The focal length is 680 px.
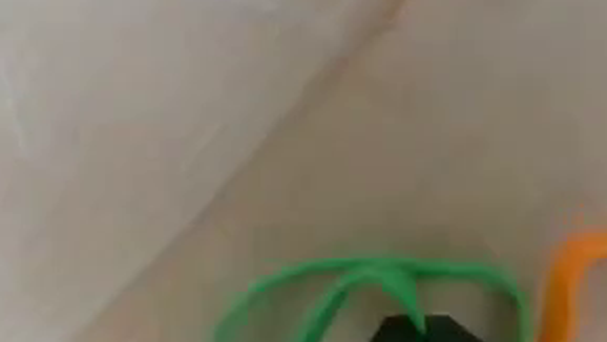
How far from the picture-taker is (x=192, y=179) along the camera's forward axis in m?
0.11

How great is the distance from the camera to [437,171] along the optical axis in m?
0.10

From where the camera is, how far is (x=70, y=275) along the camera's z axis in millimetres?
110

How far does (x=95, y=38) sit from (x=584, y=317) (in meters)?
0.09

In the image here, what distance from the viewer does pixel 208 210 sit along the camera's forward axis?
107mm

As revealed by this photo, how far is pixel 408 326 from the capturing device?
3.91 inches

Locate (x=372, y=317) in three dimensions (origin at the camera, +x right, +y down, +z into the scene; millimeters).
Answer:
(12, 24, 111)

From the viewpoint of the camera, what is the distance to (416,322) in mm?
102

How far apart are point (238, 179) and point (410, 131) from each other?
2.7 cm

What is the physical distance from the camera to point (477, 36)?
101 millimetres

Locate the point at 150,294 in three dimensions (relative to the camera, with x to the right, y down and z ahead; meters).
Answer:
(-0.024, 0.020, 0.110)

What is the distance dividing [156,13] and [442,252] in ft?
0.18

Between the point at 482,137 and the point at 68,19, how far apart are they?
63 millimetres

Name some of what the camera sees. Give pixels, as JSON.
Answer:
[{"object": "thin green rubber band", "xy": [286, 328]}]

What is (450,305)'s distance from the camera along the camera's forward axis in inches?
4.32
